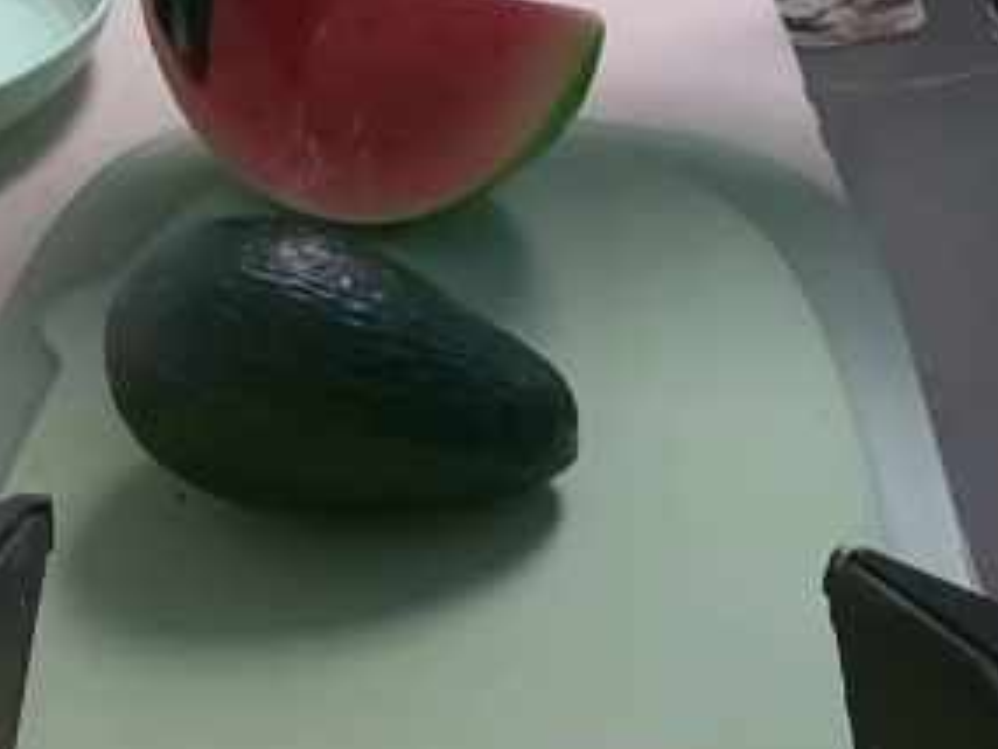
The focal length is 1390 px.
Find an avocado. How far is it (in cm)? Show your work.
Pixel: (292, 369)
Endpoints: (336, 508), (347, 235)
Span in pixels = sqrt((347 - 336)**2 + (508 - 235)**2) = 273 px
Physical span ~ 4.8 cm
Depth = focal length * physical span / span in pixels = 1390 * 4.8 / 273 = 24.4 cm
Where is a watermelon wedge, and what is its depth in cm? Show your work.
Pixel: (369, 99)
Endpoints: (160, 61), (560, 132)
Span in pixels = sqrt((560 - 160)**2 + (132 - 61)**2) = 406 px
Physical span ~ 9.8 cm
Depth = focal length * physical span / span in pixels = 1390 * 9.8 / 406 = 33.6 cm
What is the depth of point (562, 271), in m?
0.330
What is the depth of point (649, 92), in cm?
39.9
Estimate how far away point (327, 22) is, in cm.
30.9
